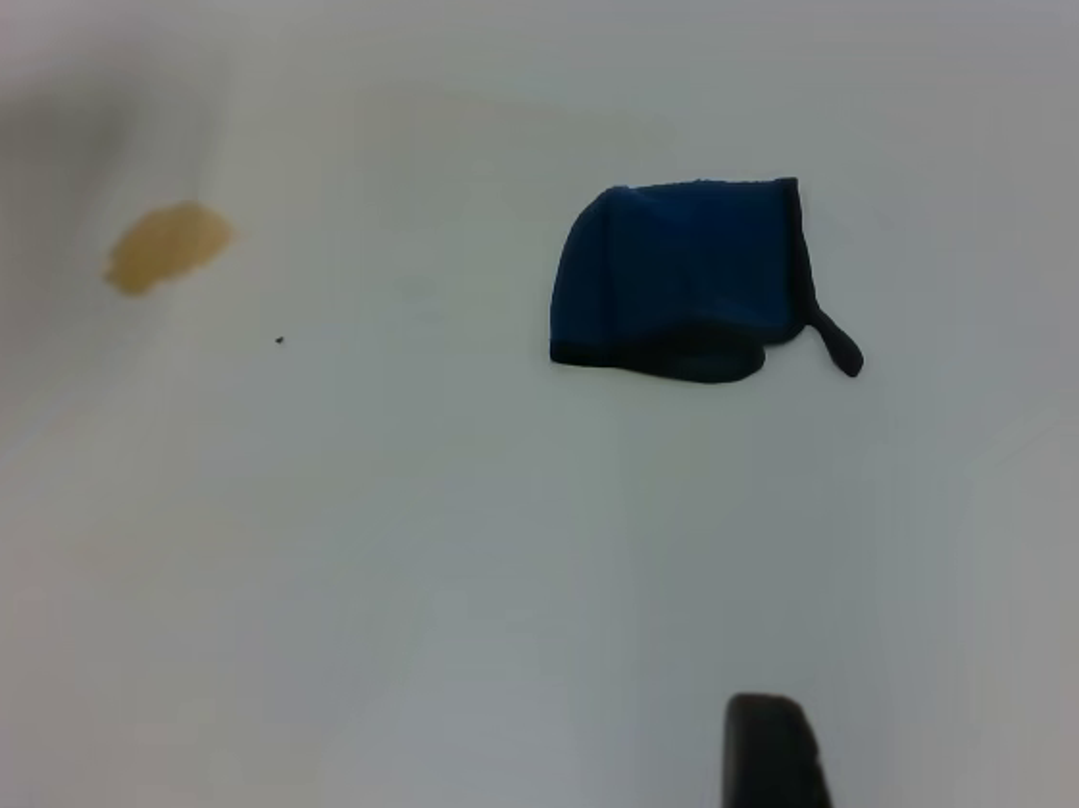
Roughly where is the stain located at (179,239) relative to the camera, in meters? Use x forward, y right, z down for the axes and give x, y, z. (0.638, -0.204, -0.118)
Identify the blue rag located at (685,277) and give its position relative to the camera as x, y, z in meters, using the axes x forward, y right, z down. (0.607, 0.067, -0.093)
